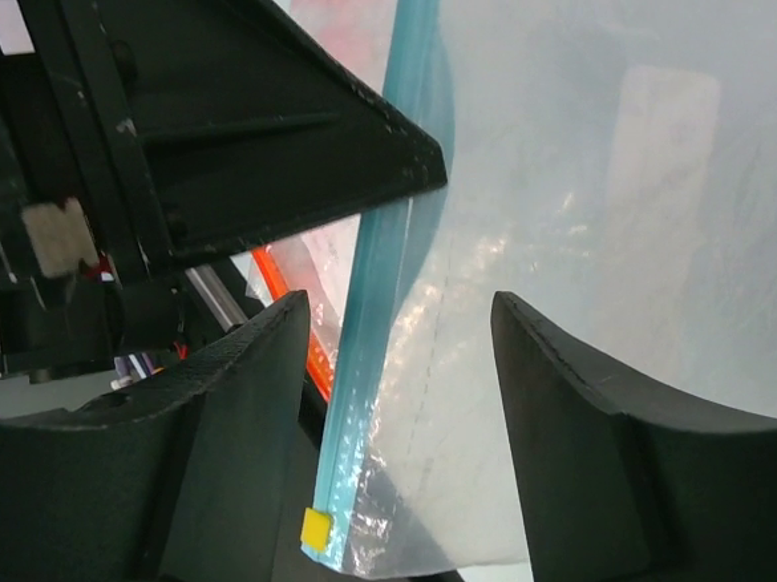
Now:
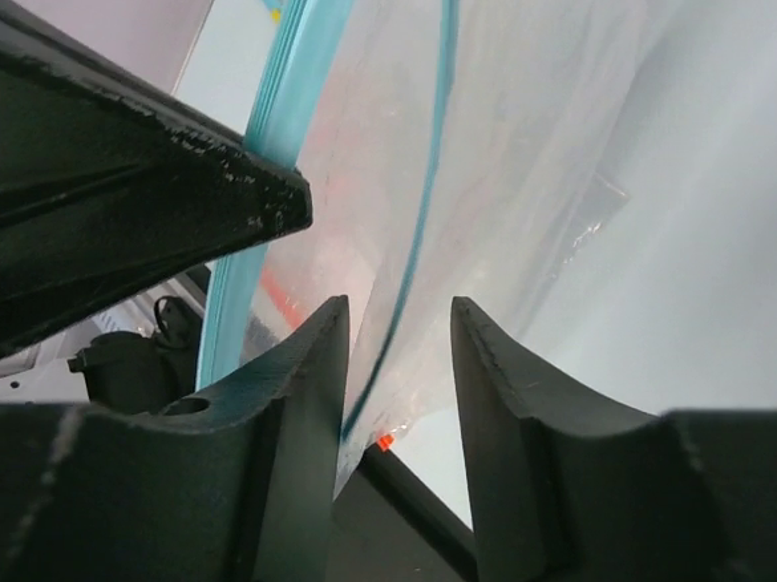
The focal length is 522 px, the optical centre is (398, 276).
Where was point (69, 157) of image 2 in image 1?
moved
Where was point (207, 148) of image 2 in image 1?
moved
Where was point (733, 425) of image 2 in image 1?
on the gripper
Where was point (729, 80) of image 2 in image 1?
out of view
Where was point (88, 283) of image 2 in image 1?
moved
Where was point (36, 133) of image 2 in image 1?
moved
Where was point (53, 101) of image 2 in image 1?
moved
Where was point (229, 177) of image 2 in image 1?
moved
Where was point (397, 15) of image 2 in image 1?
out of view
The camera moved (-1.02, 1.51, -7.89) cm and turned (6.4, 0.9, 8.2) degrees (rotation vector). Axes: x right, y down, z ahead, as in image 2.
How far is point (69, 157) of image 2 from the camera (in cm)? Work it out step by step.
Same point in image 1: it moved, so can't triangulate
Depth by eye ≈ 10.2 cm
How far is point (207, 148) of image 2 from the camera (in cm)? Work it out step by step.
Same point in image 1: it moved, so can't triangulate
Depth by eye ≈ 11.4 cm
